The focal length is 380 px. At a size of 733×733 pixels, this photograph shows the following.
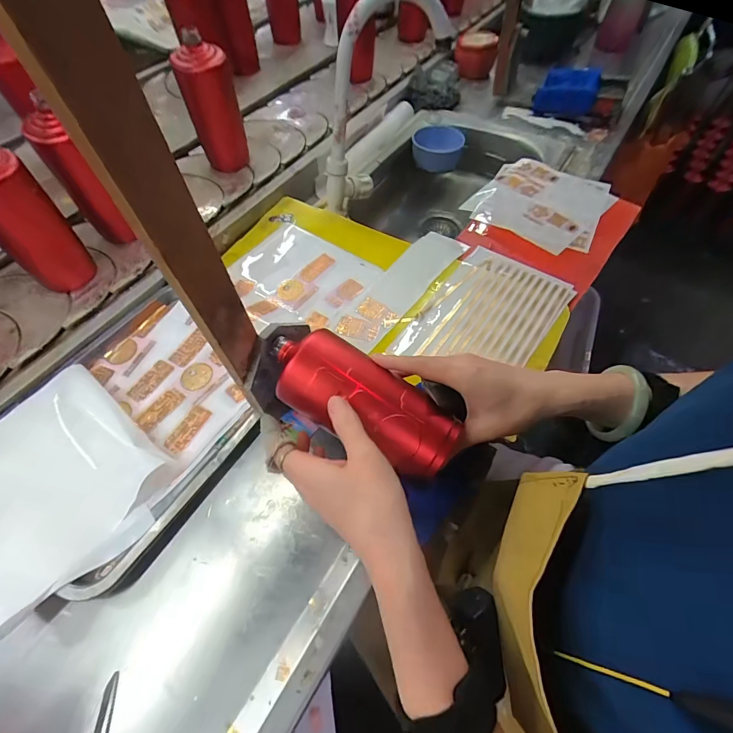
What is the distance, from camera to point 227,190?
675 mm

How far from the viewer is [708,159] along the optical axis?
1686 mm

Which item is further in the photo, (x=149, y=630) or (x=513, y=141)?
(x=513, y=141)

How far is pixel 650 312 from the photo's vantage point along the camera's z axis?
1.436 m

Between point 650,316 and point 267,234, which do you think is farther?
point 650,316

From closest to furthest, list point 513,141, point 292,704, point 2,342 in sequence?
point 292,704 → point 2,342 → point 513,141

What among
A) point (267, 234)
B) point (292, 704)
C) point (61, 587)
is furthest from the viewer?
point (267, 234)

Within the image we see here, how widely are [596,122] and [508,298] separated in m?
0.648

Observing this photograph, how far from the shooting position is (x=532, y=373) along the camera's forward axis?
35.0cm

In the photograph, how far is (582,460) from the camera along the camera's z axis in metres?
0.573

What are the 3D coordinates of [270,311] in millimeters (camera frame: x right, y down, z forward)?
(-138, -79, 542)

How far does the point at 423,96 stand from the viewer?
2.985 feet

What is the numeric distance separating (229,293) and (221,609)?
29.9cm

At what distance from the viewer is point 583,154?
792mm

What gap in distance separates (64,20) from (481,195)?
2.161 ft

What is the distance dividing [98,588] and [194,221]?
1.145 feet

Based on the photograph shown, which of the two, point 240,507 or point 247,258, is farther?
point 247,258

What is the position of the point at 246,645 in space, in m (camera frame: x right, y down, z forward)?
(-0.111, 0.257, 0.346)

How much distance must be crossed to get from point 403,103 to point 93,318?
2.616ft

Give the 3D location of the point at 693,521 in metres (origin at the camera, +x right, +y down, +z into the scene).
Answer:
(0.174, 0.083, 0.201)

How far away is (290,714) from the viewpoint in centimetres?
31.5

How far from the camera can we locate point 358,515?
0.250 metres

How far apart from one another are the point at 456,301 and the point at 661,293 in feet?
4.472
